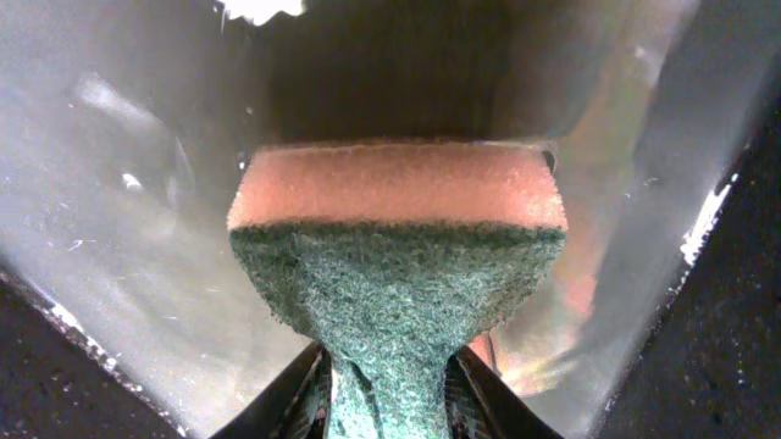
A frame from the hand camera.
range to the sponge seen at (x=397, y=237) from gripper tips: 1.9 inches.
